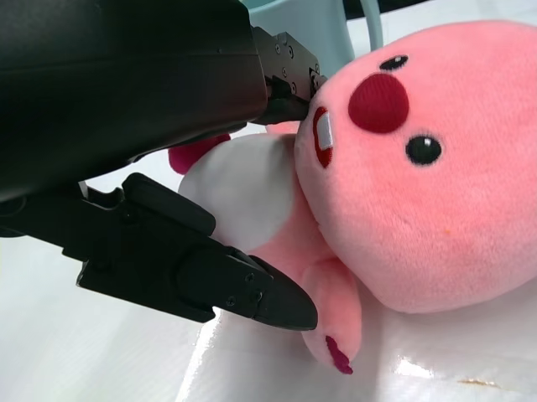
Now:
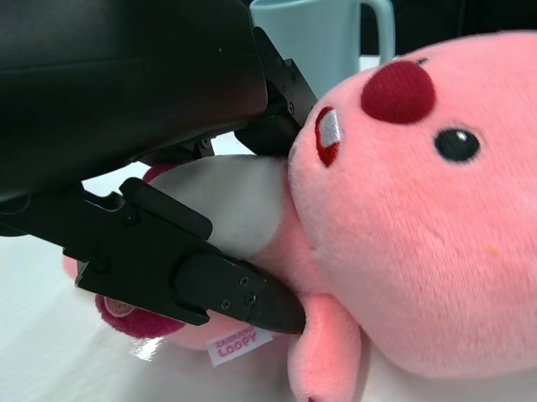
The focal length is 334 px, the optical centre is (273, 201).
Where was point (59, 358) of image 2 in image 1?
[177, 367]
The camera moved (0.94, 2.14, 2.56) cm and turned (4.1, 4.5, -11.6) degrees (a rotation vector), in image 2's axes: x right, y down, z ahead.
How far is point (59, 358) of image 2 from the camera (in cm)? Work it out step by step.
Same point in image 1: (177, 367)
Lens distortion: small
Corrected for the turn = (177, 367) rotated by (-4.1, -4.5, 11.6) degrees = (107, 376)
Disparity in x = 107 - 59 = 48 px
Pixels from centre = 107 - 273 = -166 px
Depth = (focal length * move right - pixels from centre * move ahead) / disparity = (334 * 0.94 - (-166) * 2.56) / 48 = (313.96 - (-424.96)) / 48 = 738.92 / 48 = 15.4 cm
